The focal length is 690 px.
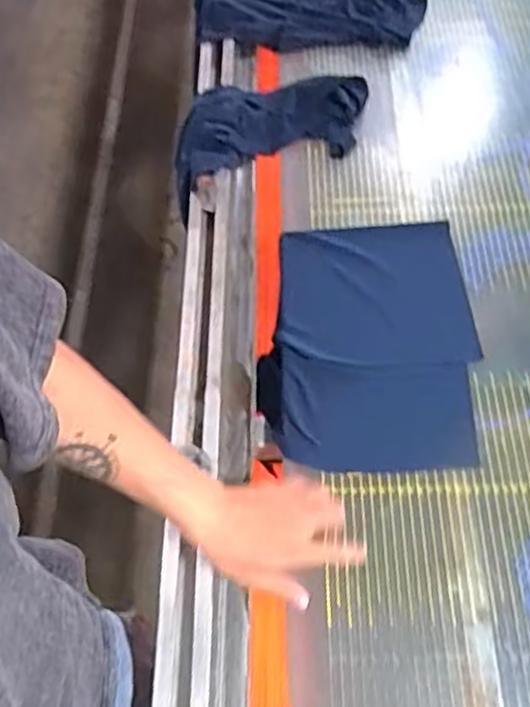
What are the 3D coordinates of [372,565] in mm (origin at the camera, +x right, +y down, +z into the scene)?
(107, 211, 674)

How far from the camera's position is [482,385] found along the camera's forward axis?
0.784 metres

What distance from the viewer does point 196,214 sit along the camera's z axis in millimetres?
899

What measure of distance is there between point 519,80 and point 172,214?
41.86 inches

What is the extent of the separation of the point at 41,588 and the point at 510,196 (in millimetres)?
780

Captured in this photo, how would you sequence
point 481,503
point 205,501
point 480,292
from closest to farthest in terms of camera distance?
1. point 205,501
2. point 481,503
3. point 480,292

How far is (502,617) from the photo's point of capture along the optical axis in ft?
2.124

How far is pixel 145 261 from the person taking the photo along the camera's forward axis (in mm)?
1920

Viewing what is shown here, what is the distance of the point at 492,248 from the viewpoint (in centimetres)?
89.9

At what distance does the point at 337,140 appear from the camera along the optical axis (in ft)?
3.207

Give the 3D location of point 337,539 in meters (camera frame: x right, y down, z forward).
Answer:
(0.069, 0.177, 0.647)

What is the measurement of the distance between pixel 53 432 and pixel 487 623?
449mm

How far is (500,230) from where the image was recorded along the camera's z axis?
925 millimetres

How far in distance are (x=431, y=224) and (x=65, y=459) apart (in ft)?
1.935

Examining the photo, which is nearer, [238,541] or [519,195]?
[238,541]

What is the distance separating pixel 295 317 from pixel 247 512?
0.994 ft

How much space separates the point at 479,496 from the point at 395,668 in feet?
0.647

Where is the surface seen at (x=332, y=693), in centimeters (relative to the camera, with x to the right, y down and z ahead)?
(6.3, 31.7, 62.5)

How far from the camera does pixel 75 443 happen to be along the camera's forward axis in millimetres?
510

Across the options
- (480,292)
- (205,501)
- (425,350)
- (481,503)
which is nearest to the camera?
(205,501)

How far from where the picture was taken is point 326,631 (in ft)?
2.127

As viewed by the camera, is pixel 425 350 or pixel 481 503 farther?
pixel 425 350

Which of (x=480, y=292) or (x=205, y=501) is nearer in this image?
(x=205, y=501)
